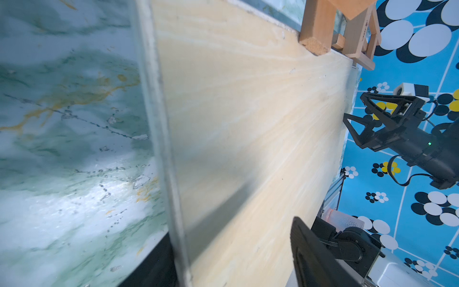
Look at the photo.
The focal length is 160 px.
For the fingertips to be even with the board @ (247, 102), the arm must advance 26 mm.
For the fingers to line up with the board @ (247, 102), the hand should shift 6 mm right.
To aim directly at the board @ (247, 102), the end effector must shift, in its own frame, up.
